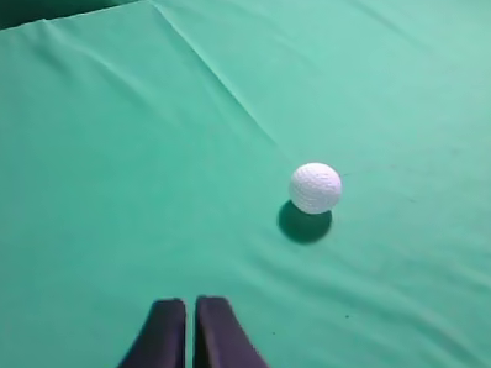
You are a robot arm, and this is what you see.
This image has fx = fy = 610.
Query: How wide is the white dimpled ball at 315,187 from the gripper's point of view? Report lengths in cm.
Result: 3.7 centimeters
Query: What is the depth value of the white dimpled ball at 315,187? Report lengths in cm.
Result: 45.4 centimeters
